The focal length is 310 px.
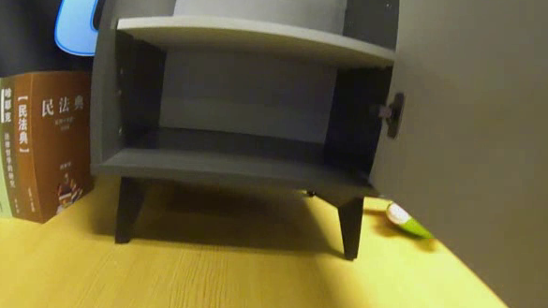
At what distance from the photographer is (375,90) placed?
0.419 meters

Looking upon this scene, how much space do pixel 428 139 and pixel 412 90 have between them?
0.074 metres

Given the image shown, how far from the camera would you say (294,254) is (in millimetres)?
406

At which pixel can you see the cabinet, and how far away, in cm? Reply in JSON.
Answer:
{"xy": [249, 56], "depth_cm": 57.0}

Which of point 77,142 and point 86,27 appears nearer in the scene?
point 77,142

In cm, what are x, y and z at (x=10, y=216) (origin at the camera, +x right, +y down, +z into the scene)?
(-46.8, 9.3, 37.3)

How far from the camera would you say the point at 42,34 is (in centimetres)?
59.8

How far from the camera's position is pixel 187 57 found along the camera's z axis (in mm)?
564

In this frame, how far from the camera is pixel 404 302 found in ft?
1.041

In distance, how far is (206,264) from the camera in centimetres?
35.1

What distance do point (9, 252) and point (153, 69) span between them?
0.417 metres

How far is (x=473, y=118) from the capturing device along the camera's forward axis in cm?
21.3

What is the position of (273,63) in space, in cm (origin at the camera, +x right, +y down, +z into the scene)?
(0.1, -20.8, 57.6)

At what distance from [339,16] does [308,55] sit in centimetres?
23.1

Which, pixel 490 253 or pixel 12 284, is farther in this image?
pixel 12 284

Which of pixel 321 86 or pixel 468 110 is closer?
pixel 468 110

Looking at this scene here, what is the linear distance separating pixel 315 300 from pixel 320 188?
153mm

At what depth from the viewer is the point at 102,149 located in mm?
333
